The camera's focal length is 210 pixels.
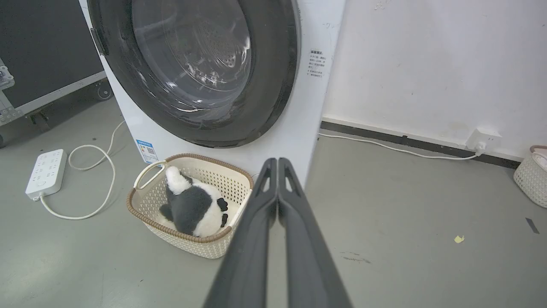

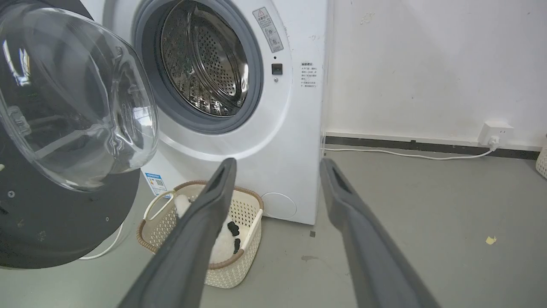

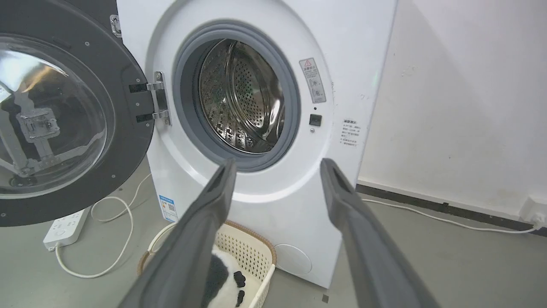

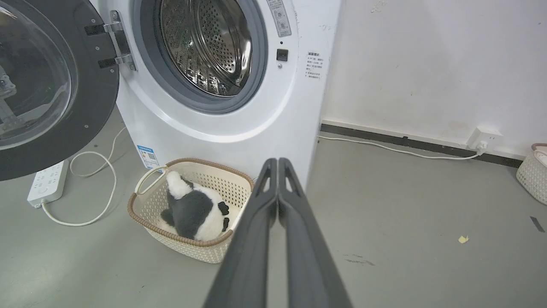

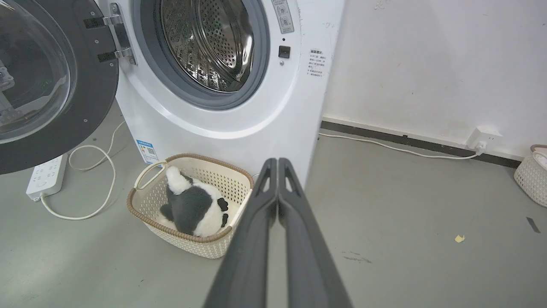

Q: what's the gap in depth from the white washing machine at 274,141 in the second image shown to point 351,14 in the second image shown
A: approximately 25 cm
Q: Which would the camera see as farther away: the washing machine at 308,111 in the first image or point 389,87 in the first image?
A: point 389,87 in the first image
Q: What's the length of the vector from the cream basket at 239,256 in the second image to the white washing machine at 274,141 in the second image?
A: approximately 27 cm
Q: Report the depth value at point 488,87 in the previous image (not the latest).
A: approximately 75 cm
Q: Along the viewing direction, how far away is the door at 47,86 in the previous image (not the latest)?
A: approximately 42 cm
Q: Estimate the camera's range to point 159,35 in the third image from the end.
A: approximately 48 cm
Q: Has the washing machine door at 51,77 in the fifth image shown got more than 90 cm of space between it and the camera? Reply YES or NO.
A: NO
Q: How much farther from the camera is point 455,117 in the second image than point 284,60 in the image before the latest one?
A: 42 cm
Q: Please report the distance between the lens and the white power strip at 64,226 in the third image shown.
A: approximately 72 cm
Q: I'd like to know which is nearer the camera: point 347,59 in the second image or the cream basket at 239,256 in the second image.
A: the cream basket at 239,256 in the second image
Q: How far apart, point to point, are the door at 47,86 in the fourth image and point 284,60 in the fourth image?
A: approximately 50 cm
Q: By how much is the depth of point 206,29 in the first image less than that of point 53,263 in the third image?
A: 15 cm
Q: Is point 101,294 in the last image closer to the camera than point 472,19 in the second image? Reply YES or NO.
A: YES
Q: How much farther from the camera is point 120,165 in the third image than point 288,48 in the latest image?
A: 11 cm
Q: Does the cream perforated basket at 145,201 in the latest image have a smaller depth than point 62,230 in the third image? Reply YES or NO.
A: YES
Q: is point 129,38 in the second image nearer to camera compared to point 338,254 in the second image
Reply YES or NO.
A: YES
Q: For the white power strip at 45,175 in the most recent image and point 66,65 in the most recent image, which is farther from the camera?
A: the white power strip at 45,175 in the most recent image
